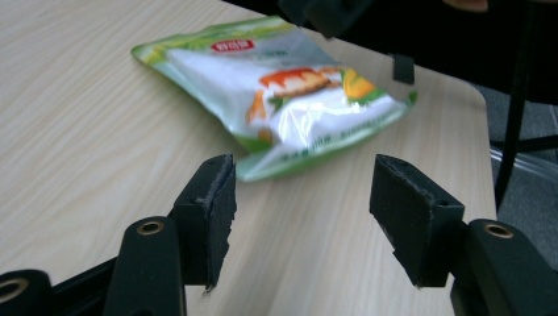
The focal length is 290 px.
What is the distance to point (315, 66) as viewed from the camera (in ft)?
0.643

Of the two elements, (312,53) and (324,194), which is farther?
(312,53)

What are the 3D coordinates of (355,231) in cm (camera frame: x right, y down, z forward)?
(4.9, 4.6, 17.8)

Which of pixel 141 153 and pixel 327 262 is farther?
pixel 141 153

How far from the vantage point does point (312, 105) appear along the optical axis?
162mm

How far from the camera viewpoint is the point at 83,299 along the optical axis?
0.062 m

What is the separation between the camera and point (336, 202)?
0.619 ft

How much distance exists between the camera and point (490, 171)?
22.1 centimetres

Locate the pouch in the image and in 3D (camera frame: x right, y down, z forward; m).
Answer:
(283, 92), at (0.003, -0.037, 0.164)

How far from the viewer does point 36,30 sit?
255 millimetres

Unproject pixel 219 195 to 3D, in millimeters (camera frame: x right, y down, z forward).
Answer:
(-16, 10, 76)

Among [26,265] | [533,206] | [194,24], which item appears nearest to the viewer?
[26,265]

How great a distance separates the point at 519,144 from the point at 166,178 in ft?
4.541

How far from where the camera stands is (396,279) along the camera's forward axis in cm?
16.3

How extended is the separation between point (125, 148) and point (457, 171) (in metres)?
0.243

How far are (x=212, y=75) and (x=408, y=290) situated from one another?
0.177 metres

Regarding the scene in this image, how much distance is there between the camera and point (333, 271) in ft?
0.529

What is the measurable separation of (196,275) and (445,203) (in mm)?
66
